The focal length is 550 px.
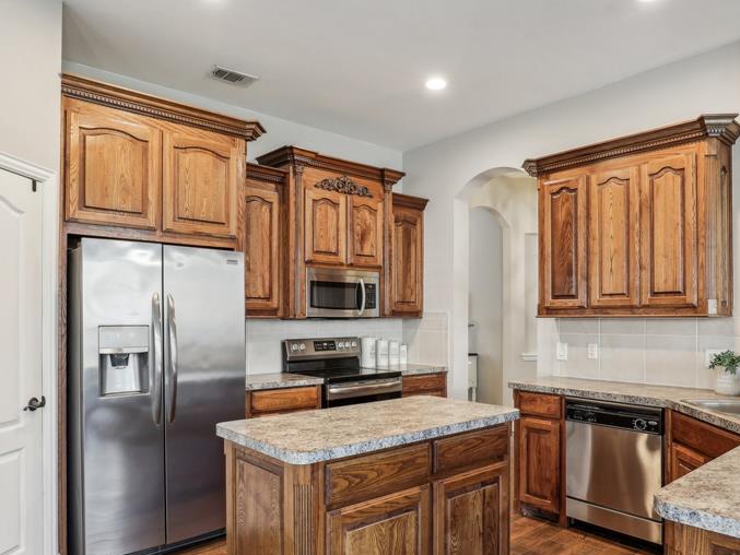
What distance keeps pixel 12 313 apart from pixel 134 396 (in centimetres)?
75

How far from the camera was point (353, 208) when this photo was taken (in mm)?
4822

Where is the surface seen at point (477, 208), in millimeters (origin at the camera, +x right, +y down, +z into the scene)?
(1222, -774, 6227)

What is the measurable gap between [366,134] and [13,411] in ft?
11.9

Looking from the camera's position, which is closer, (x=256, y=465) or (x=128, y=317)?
(x=256, y=465)

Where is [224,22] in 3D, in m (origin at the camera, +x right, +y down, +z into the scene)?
(-0.81, -1.44, 3.27)

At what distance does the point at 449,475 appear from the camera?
2282mm

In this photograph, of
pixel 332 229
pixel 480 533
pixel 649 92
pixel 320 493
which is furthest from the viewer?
pixel 332 229

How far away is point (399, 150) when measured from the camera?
5.77 meters

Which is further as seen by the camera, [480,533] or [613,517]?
[613,517]

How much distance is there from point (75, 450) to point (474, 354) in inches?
184

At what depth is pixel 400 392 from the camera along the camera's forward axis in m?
4.66

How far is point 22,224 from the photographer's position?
2.87 meters

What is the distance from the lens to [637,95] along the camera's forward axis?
12.3 feet

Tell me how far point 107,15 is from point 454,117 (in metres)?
2.65

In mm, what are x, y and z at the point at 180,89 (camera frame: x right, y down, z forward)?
(-1387, -1386, 4265)

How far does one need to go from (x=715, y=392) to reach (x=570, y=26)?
2.31 meters

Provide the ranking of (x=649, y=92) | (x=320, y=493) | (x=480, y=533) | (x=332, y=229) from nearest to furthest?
(x=320, y=493) < (x=480, y=533) < (x=649, y=92) < (x=332, y=229)

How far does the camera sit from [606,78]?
384 cm

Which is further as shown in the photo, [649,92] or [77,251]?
[649,92]

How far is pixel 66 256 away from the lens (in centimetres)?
311

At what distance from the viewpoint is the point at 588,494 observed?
330 cm

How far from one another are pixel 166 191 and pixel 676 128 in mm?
3058
